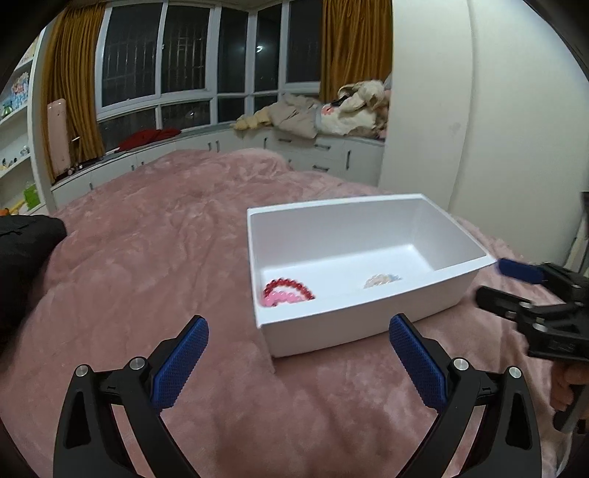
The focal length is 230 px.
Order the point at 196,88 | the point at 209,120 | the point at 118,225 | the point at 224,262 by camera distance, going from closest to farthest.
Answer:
the point at 224,262 → the point at 118,225 → the point at 196,88 → the point at 209,120

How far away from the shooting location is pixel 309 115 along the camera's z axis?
141.8 cm

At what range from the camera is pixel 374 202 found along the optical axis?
0.316 metres

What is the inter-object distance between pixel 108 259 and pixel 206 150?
2.609 ft

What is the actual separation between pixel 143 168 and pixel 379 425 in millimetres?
1169

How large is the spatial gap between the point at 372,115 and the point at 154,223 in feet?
4.375

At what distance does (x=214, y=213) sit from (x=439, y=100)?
99.9 centimetres

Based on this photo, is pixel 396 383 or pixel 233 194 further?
pixel 233 194

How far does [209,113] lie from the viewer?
2043 mm

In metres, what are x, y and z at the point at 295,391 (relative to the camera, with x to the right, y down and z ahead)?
(-0.001, 0.135, 0.193)

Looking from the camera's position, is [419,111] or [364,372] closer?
[364,372]

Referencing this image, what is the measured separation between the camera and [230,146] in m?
1.834

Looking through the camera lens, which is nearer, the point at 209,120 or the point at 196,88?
the point at 196,88

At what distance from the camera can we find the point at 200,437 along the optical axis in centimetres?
14.1

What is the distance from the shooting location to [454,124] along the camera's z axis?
0.675 metres

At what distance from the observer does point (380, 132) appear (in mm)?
1235

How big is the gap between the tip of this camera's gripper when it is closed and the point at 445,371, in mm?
89

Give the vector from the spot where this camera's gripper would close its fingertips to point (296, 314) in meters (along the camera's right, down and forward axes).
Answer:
(0.000, 0.010, 0.034)

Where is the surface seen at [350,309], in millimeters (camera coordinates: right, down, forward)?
(46, 48, 186)

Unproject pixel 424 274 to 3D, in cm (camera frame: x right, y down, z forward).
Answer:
(12.1, 2.0, 19.0)

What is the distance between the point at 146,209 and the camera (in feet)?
1.399

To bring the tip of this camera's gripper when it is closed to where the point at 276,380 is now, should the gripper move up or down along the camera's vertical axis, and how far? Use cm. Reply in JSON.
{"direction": "down", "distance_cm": 9.2}

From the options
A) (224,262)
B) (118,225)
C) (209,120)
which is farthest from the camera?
(209,120)

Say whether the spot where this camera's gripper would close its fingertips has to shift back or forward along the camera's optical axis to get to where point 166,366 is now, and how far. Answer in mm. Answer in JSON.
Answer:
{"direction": "back", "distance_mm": 65}

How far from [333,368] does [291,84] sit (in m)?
2.511

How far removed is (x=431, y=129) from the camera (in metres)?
0.754

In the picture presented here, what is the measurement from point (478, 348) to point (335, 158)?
58.71 inches
